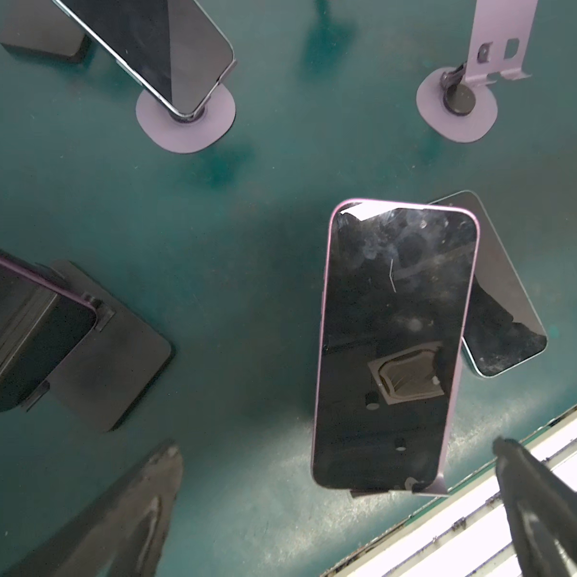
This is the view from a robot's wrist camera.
How far does the dark-screened phone sit from the gripper fingertips? Report lengths in cm. Format: JSON Answer: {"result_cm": 7.5}
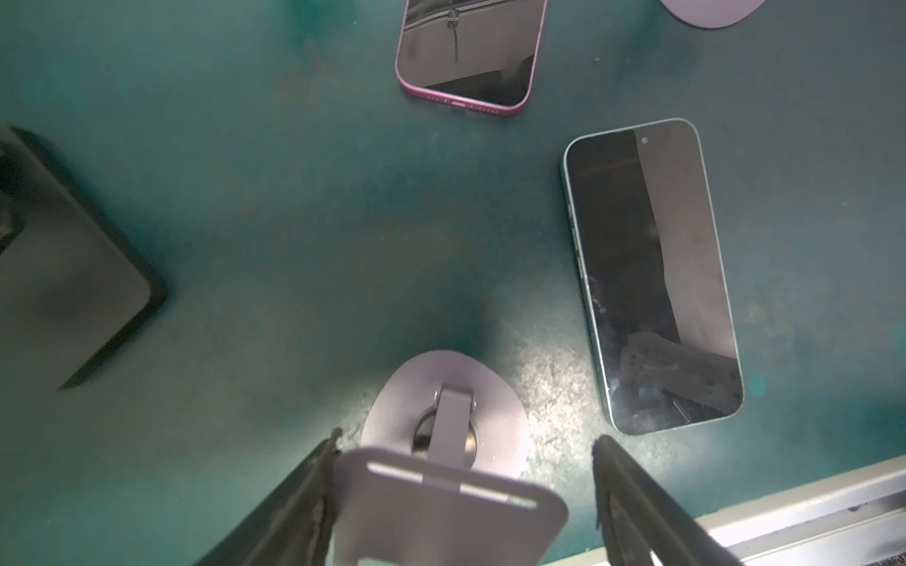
How far does the lilac phone stand at (441, 510) sit from the gripper fingertips? Report lengths in cm. Format: JSON Answer: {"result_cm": 1.5}
